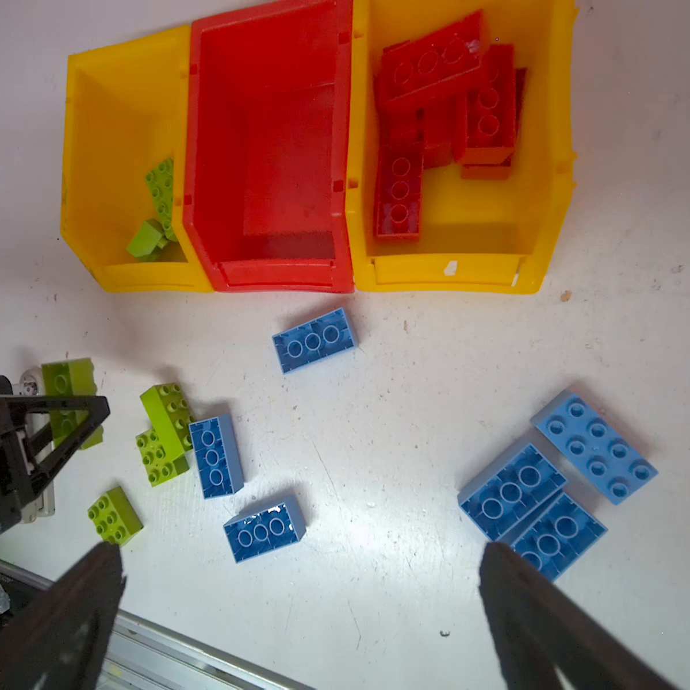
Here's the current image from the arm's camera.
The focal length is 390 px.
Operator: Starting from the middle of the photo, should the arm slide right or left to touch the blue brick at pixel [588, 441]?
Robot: right
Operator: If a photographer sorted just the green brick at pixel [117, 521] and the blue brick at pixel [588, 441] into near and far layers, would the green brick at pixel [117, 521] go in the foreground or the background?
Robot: the background
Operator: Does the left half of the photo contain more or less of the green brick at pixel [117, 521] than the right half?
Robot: more
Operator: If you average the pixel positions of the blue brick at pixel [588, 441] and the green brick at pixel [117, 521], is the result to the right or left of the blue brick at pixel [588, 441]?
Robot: left
